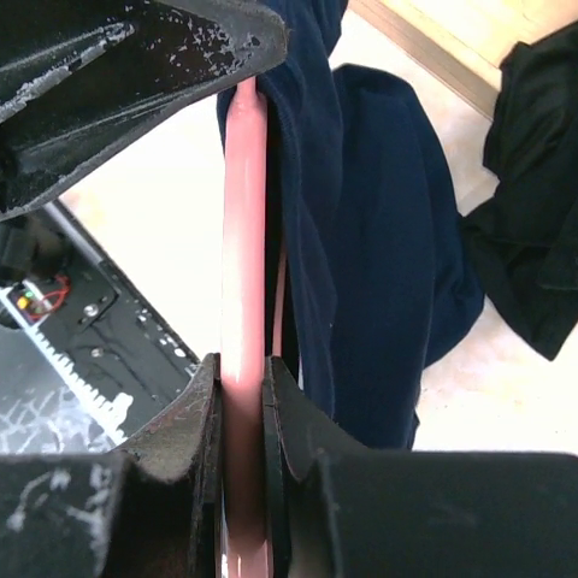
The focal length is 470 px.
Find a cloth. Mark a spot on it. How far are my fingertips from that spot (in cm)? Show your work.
Where the fingertips would meet: pixel (249, 357), depth ≈ 14.9 cm
Cloth: pixel (556, 243), depth ≈ 23.7 cm
Ahead = object depth - fingertip depth = 23.7 - 14.9 = 8.8 cm
Right of the fingertips ≈ 15.4 cm
Down from the fingertips ≈ -4.5 cm
Straight-line distance = sqrt(ahead^2 + right^2 + down^2) = sqrt(8.8^2 + 15.4^2 + (-4.5)^2) = 18.3 cm
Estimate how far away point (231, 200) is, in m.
0.13
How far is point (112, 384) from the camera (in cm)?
54.1
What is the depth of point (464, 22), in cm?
50.1
